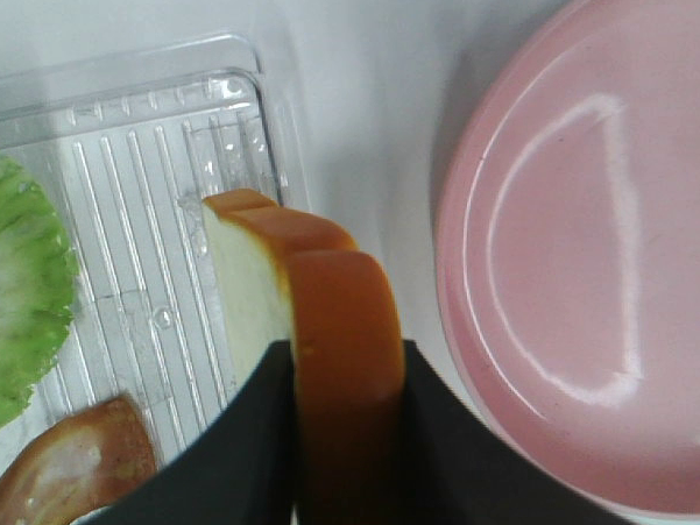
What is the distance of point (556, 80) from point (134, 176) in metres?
0.167

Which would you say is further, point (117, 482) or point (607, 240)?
point (117, 482)

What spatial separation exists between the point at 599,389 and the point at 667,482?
1.77 inches

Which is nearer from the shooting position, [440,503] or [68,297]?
[440,503]

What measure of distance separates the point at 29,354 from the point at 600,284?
224mm

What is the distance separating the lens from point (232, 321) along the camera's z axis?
21.9 cm

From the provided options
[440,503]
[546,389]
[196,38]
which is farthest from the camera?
[546,389]

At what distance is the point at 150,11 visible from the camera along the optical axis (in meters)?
0.215

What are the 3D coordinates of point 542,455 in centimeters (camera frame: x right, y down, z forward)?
(7.6, 7.6, 23.5)

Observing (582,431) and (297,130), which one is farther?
(582,431)

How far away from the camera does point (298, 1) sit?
0.215 m

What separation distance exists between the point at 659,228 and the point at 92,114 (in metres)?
0.228

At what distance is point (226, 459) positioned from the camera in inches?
3.03

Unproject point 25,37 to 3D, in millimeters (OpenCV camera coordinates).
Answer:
(-125, -87, 217)

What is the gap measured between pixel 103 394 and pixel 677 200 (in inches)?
9.76

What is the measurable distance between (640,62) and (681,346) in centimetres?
11.6

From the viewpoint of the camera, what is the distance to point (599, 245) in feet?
0.761

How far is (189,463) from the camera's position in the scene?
7.6 centimetres

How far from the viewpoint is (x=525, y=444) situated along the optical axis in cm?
23.3

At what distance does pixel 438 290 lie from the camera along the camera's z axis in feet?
0.720

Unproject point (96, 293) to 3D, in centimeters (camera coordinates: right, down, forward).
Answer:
(-10.6, 1.3, 24.0)

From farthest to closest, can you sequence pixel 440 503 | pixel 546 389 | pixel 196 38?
1. pixel 546 389
2. pixel 196 38
3. pixel 440 503

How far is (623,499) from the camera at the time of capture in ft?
0.773
